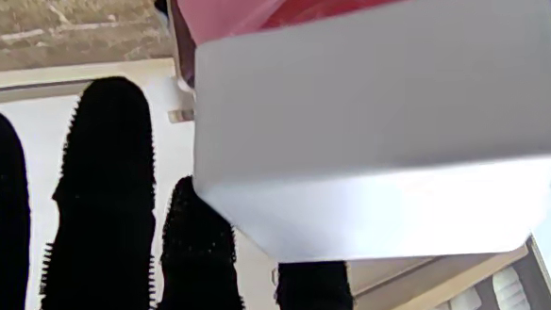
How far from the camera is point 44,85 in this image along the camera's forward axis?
575mm

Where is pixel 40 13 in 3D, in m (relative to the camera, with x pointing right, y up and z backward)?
(-0.205, 0.123, -0.436)

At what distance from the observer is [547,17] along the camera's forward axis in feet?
0.248

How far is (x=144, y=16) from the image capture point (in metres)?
0.506

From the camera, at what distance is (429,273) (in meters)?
0.908

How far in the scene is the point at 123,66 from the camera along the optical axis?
0.616 meters

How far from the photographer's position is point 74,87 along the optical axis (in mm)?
621

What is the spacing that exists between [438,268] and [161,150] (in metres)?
0.529

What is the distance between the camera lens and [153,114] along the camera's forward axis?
715 millimetres

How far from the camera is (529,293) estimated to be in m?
1.058

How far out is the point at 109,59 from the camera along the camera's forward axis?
0.572 meters

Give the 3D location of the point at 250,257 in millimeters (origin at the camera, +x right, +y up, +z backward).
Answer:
(-37, -146, -726)

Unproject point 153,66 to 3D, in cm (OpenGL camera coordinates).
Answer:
(-15.8, 11.4, -65.9)
